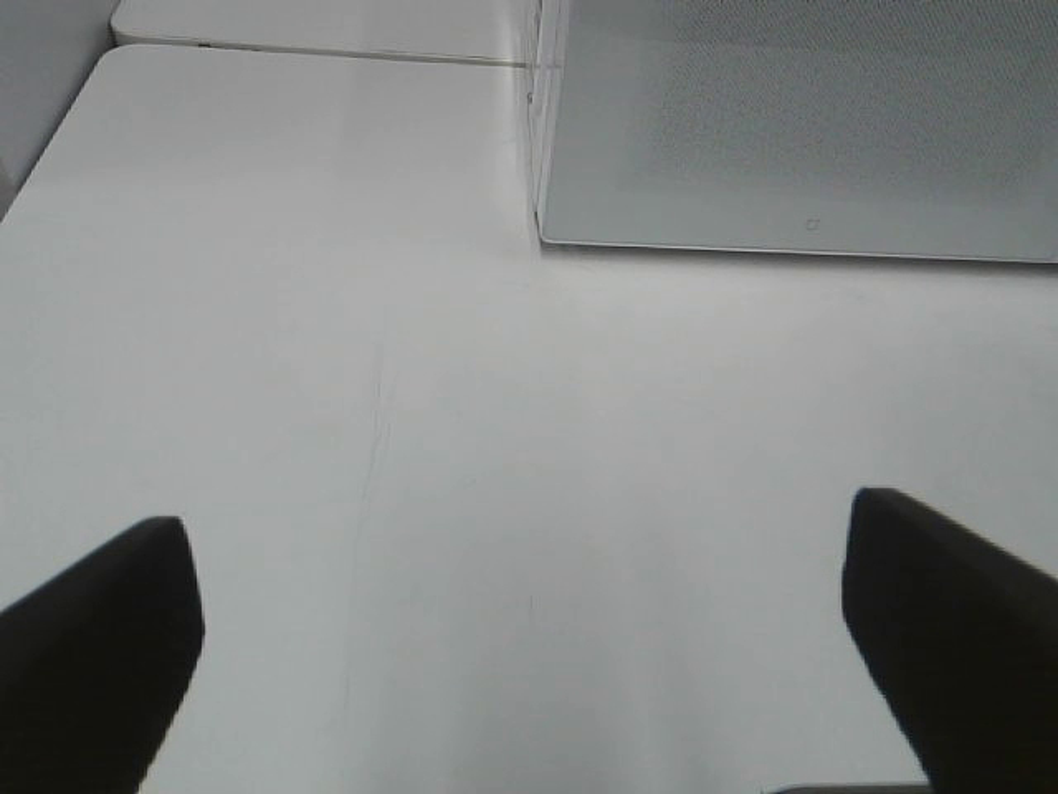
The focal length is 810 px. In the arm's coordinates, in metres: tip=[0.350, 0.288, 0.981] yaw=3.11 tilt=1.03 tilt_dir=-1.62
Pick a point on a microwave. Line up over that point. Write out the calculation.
Microwave: at (872, 128)
Going straight down, the gripper lands: below the picture
Gap right in the picture ~ 0.213 m
Gap up in the picture ~ 0.354 m
Picture right, in the arm's axes = (cos(yaw), sin(yaw)) = (cos(3.11), sin(3.11)) = (-1.000, 0.032)
Picture up, in the arm's axes = (-sin(yaw), cos(yaw)) = (-0.032, -1.000)
Move = gap right * picture right + gap up * picture up = 0.213 * (-1.000, 0.032) + 0.354 * (-0.032, -1.000) = (-0.224, -0.347) m
Target = tip + move = (0.350, 0.288) + (-0.224, -0.347) = (0.126, -0.059) m
Distance to move = sqrt((-0.224)**2 + (-0.347)**2) = 0.413 m
Lined up before moving (within 0.02 m)? 0.413 >= 0.02, so no
